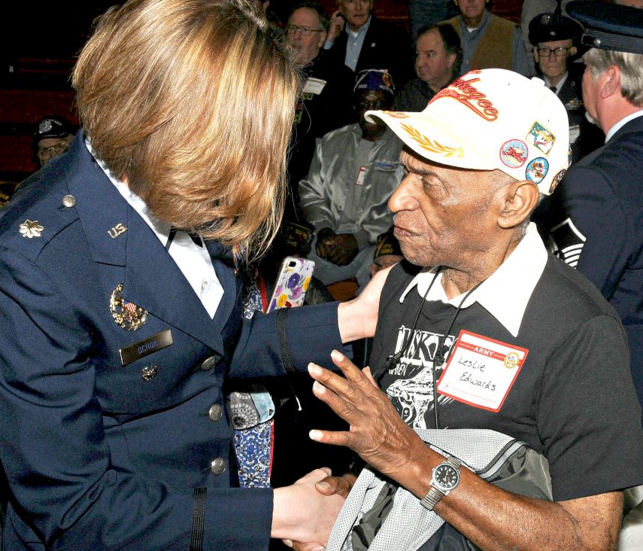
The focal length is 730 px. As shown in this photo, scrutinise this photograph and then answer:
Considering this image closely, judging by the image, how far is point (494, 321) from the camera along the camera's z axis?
1.52m

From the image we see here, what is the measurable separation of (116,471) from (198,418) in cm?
21

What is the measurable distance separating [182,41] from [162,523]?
0.90 metres

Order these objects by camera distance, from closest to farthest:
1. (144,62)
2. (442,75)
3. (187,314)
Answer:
1. (144,62)
2. (187,314)
3. (442,75)

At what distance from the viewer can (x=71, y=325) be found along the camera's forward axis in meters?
1.30

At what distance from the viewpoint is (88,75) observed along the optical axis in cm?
134

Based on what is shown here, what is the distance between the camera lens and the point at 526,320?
1.48 m

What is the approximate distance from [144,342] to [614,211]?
1566mm

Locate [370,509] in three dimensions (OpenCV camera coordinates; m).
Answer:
(0.10, 0.49, 1.52)

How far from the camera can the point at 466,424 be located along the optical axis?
151cm

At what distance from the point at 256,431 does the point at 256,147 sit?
4.08 ft

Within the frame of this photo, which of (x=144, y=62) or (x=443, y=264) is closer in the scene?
(x=144, y=62)

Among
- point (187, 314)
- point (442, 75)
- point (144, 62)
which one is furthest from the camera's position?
point (442, 75)

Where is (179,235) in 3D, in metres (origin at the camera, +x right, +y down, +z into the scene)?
(-0.32, -0.09, 1.62)

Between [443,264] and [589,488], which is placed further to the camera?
[443,264]

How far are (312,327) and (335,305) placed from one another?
0.30 feet

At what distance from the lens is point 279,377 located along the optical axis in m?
2.24

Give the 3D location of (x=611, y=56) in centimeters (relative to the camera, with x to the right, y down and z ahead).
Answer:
(98, -74, 250)

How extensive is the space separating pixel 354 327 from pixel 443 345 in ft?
1.26

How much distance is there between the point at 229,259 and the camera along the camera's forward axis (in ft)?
5.68

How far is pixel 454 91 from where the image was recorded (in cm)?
158

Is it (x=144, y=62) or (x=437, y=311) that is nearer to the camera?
(x=144, y=62)

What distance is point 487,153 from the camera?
59.0 inches
